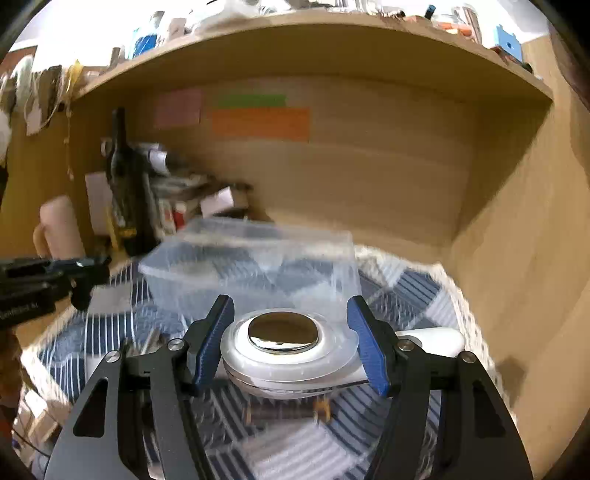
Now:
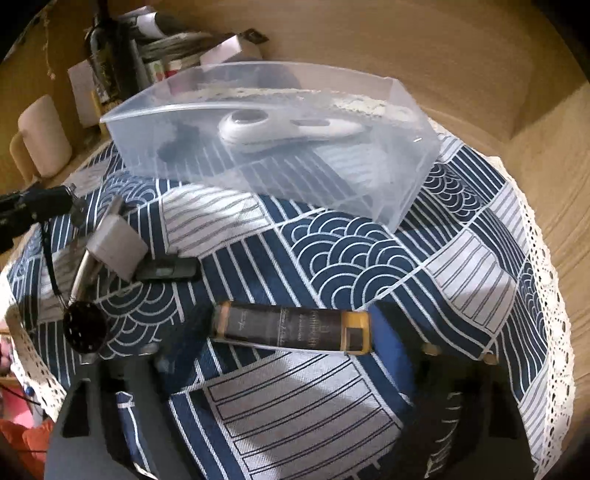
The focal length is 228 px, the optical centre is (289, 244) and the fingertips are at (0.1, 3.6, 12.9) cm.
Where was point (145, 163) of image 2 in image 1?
[168, 299]
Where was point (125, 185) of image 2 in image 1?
[156, 315]
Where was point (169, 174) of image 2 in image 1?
[190, 312]
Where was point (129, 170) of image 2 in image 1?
[155, 301]
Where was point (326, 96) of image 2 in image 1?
[299, 248]
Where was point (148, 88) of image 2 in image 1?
[167, 242]
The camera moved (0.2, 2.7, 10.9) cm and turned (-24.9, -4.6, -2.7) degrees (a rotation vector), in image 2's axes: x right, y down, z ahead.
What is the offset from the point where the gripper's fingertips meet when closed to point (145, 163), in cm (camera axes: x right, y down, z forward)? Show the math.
Same point in image 1: (168, 299)
Lens distortion: too large to triangulate
Depth by eye ≈ 16.4 cm
Right of the camera ≈ -12.9 cm
Down from the camera ≈ -7.3 cm
Offset = (right, down, depth) − fingertips = (-12.9, -7.3, 16.4) − (0.1, 3.6, 12.9) = (-13.0, -10.9, 3.5) cm
Between the fingers? no
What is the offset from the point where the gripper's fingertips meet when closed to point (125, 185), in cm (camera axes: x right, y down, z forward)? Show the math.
Same point in image 1: (156, 315)
Lens distortion: too large to triangulate
Depth by eye ≈ 17.6 cm
Right of the camera ≈ -16.2 cm
Down from the camera ≈ -5.8 cm
Offset = (right, down, depth) − fingertips = (-16.2, -5.8, 17.6) − (0.1, 3.6, 12.9) = (-16.3, -9.4, 4.7) cm
Between the fingers? no
